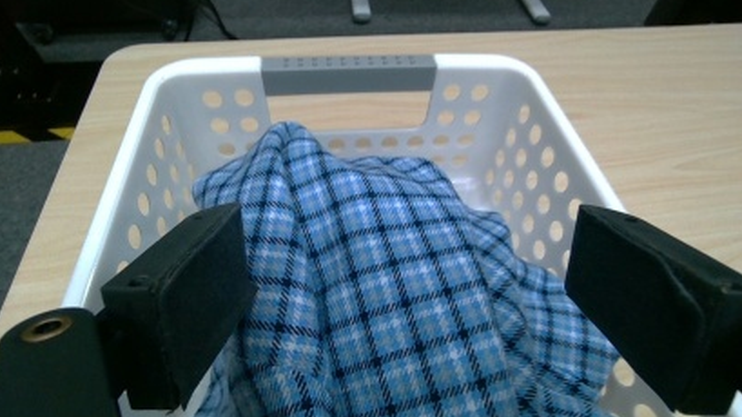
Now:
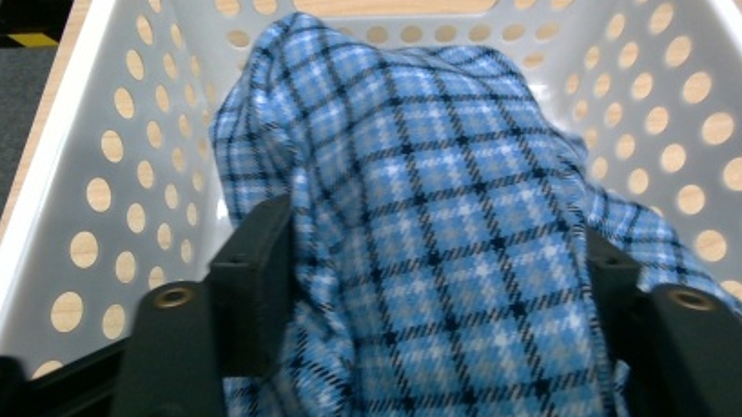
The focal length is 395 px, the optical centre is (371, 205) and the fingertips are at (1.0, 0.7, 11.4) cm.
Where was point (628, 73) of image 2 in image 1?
[523, 170]
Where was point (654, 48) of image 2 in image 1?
[534, 153]
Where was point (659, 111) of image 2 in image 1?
[544, 197]
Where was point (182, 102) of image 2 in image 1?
[181, 200]
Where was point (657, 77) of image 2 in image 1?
[539, 173]
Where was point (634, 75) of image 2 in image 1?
[526, 171]
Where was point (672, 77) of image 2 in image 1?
[547, 174]
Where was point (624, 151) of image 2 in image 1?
[528, 227]
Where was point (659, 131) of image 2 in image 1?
[546, 212]
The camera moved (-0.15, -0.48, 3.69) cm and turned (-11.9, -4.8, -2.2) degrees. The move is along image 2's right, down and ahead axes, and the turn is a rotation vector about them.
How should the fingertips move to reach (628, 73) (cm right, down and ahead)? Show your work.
Same point in image 1: (523, 170)
Lens distortion: small
Without the rotation = (523, 170) rotated by (11.9, 4.8, 2.2) degrees = (573, 89)
Parallax in x = 573 − 628 = -55 px
Pixels from centre = 573 − 371 = 202 px
Depth = (focal length × move right − pixels from centre × move ahead) / parallax = (395 × (-0.15) − 202 × 3.69) / (-55) = (-59.25 − 745.38) / (-55) = -804.63 / (-55) = 14.6 cm
Right of the camera = (x − centre x) × depth / focal length = (628 − 371) × 14.6 / 395 = 9.5 cm
Down from the camera = (y − centre y) × depth / focal length = (73 − 205) × 14.6 / 395 = -4.9 cm
From the fingertips = (right, down, depth) − fingertips = (9.5, -4.9, 14.6) − (1.0, 0.7, 11.4) = (8.5, -5.6, 3.2) cm
Would closing now pinch that exact spot? no
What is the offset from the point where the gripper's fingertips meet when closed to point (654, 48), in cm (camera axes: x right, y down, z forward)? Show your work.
Same point in image 1: (534, 153)
Lens distortion: small
Without the rotation = (534, 153) rotated by (11.9, 4.8, 2.2) degrees = (588, 70)
Parallax in x = 588 − 654 = -66 px
Pixels from centre = 588 − 371 = 217 px
Depth = (focal length × move right − pixels from centre × move ahead) / parallax = (395 × (-0.15) − 217 × 3.69) / (-66) = (-59.25 − 800.73) / (-66) = -859.98 / (-66) = 13.0 cm
Right of the camera = (x − centre x) × depth / focal length = (654 − 371) × 13.0 / 395 = 9.3 cm
Down from the camera = (y − centre y) × depth / focal length = (48 − 205) × 13.0 / 395 = -5.2 cm
From the fingertips = (right, down, depth) − fingertips = (9.3, -5.2, 13.0) − (1.0, 0.7, 11.4) = (8.3, -5.9, 1.6) cm
Would closing now pinch that exact spot? no
